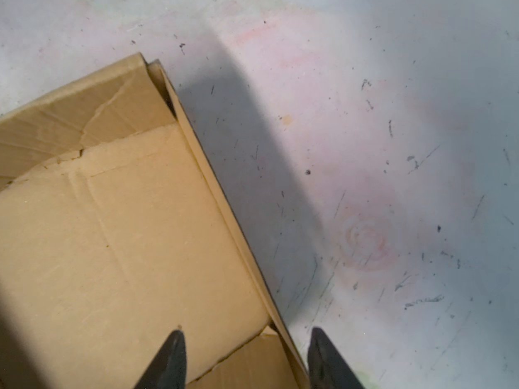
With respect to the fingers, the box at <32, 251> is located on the left.
